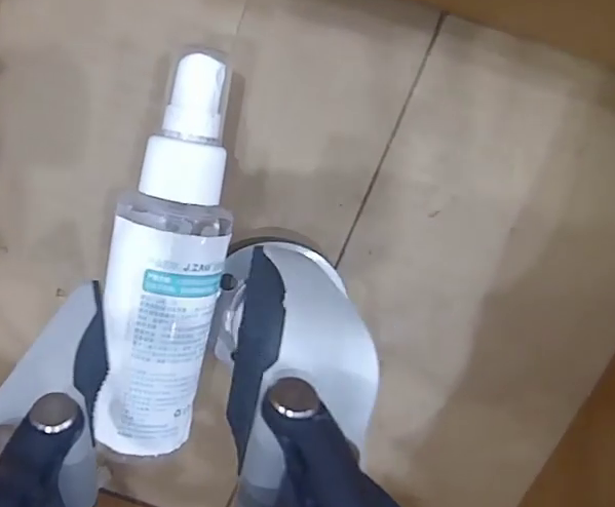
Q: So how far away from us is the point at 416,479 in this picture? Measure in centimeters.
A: I'd estimate 21.2 centimeters.
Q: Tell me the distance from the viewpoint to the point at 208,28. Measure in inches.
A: Somewhere near 6.6 inches.
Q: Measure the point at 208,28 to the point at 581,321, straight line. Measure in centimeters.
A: Around 17.3 centimeters, point to point.
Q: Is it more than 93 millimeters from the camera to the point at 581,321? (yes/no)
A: Yes.
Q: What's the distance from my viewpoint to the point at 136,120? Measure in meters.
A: I'd estimate 0.171 meters.
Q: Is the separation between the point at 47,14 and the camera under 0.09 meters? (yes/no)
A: No.
